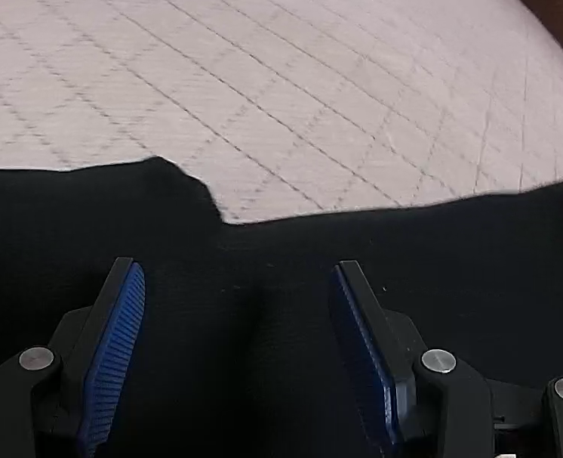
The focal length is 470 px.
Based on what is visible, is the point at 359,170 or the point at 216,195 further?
the point at 359,170

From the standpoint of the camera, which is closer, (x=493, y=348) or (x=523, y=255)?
(x=493, y=348)

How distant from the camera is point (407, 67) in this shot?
0.322m

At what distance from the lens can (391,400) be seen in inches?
3.06

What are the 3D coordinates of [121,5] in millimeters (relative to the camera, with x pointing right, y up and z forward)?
(-102, 142, 261)

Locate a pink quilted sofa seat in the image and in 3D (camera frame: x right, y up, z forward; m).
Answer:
[127, 30], at (-0.091, 0.117, 0.248)

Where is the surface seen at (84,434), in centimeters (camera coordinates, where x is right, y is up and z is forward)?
(-3.1, -3.5, 6.7)

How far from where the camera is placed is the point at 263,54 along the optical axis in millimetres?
274

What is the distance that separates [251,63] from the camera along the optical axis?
0.871 feet

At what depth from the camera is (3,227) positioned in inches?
5.50

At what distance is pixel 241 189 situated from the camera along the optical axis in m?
0.211

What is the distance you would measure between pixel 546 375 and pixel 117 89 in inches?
10.18

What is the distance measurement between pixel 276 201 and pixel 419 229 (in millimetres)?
71

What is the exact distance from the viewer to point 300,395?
14.6cm

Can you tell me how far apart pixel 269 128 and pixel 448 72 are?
0.186 metres

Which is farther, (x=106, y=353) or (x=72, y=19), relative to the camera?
(x=72, y=19)

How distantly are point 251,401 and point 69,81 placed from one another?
17.9cm

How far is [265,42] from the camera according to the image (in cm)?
28.2
